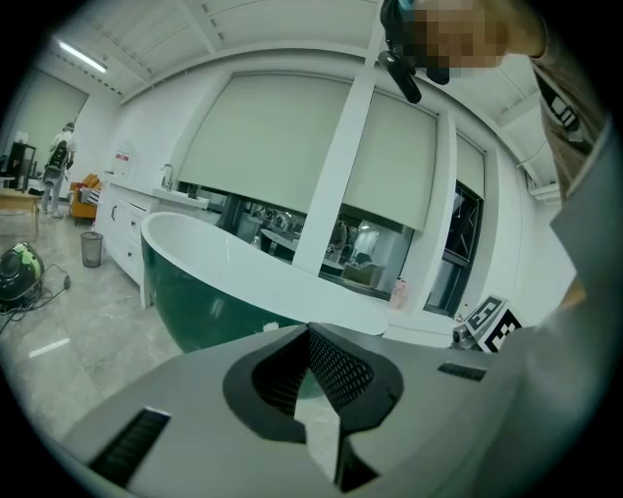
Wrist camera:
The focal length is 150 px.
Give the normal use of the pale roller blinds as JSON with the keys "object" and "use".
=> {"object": "roller blinds", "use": "covering windows to block light and give privacy"}
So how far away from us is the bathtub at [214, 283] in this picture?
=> Approximately 36.4cm
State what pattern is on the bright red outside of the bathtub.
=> The tub's outside is dark green, and plain
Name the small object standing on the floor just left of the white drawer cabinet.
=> A waste bin
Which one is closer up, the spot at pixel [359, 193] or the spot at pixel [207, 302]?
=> The spot at pixel [207, 302]
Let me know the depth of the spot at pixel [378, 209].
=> Approximately 112.6cm
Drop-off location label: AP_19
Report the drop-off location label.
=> AP_19
